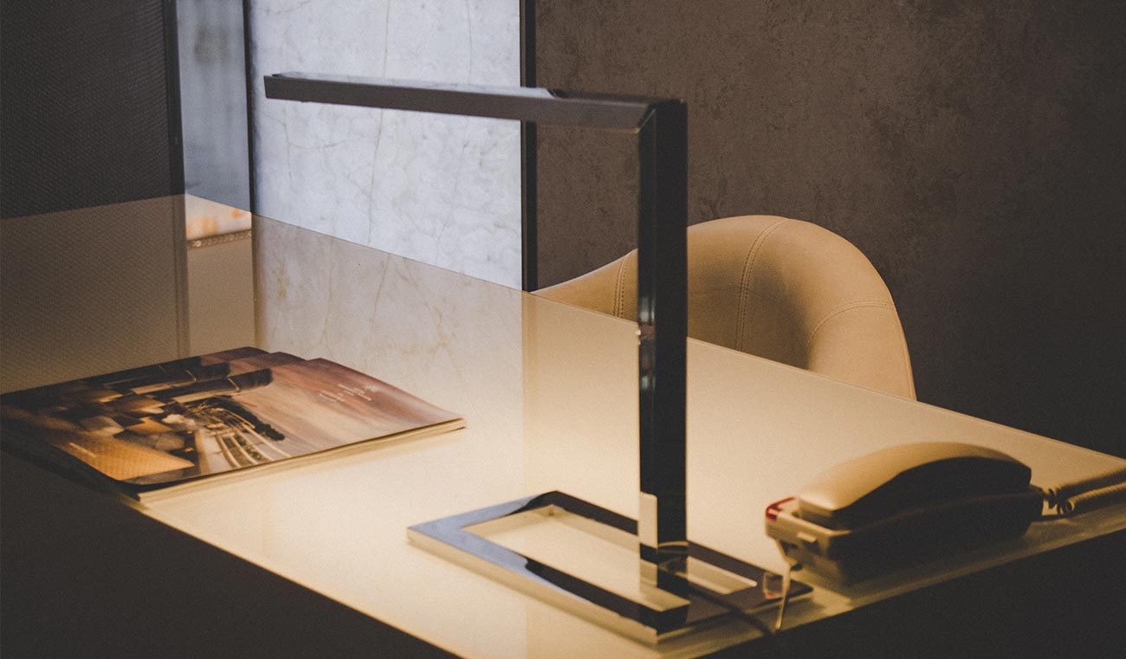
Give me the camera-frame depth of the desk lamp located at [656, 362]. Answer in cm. 129.4
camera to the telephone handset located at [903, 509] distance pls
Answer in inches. 52.2
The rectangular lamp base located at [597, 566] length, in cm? 28.6
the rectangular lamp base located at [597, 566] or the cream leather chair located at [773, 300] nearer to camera rectangular lamp base
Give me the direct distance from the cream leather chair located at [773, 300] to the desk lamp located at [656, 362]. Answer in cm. 132.5
